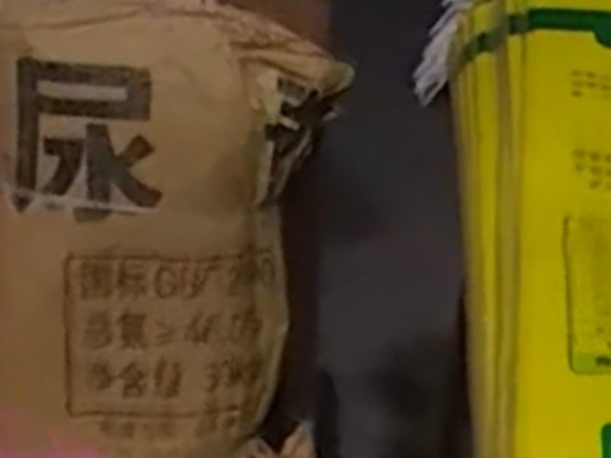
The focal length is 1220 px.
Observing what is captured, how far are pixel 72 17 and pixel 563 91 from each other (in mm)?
472

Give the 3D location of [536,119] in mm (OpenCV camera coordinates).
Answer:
(159, -76, 834)

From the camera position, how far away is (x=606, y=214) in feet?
2.480

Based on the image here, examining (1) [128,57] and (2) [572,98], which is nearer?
(2) [572,98]

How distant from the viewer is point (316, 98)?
3.863ft

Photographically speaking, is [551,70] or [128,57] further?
[128,57]

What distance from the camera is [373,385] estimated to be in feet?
6.224

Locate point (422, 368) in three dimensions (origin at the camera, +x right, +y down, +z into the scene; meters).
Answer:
(0.176, 0.210, 1.841)

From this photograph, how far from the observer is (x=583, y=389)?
1.932ft

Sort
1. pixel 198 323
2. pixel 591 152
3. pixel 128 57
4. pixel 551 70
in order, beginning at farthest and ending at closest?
1. pixel 198 323
2. pixel 128 57
3. pixel 551 70
4. pixel 591 152

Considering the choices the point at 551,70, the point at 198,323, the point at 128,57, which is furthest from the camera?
the point at 198,323

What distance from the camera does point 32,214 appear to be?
1185 mm

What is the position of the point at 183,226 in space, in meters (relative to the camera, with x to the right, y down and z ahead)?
(-0.118, -0.003, 1.196)

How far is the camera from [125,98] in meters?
1.120

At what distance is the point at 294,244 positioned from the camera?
5.054 ft

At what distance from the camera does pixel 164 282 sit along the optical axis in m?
1.219

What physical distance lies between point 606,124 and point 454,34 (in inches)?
10.10

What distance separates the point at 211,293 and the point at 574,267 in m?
0.590

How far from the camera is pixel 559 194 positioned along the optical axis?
77.1 centimetres

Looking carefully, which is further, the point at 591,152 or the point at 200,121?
the point at 200,121

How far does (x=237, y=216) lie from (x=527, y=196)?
0.478 m

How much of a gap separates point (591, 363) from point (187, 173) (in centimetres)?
63.3

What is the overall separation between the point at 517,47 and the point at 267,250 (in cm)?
38.8
